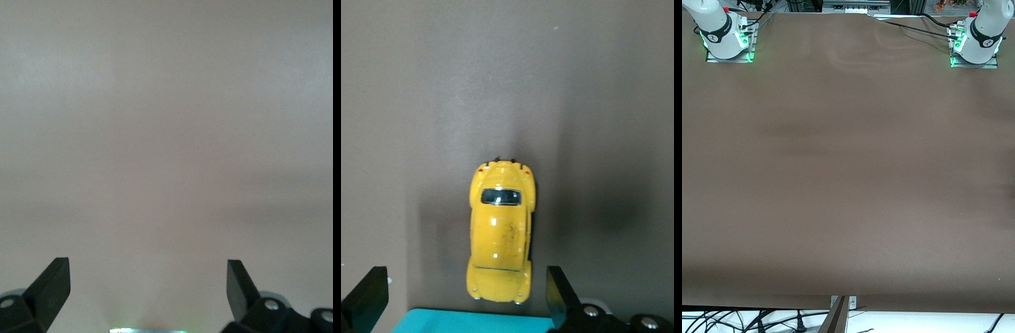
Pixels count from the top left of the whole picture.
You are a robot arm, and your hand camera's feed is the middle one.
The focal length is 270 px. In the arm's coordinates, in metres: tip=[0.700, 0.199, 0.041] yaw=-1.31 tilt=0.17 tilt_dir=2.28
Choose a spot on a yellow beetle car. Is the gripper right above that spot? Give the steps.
Yellow beetle car: at (500, 232)
Spot straight below the gripper: (469, 266)
Gap right in the picture ≈ 0.019 m
Gap up in the picture ≈ 0.026 m
Picture right, in the arm's axes = (cos(yaw), sin(yaw)) = (cos(-1.31), sin(-1.31)) = (0.258, -0.966)
Picture up, in the arm's axes = (-sin(yaw), cos(yaw)) = (0.966, 0.258)
Move = gap right × picture right + gap up × picture up = 0.019 × (0.258, -0.966) + 0.026 × (0.966, 0.258) = (0.030, -0.012) m
Goal = tip + move = (0.700, 0.199) + (0.030, -0.012) = (0.730, 0.187) m
Length of the move = √(0.030² + (-0.012)²) = 0.032 m
Lined up (within 0.02 m)? 0.032 ≥ 0.02, so no
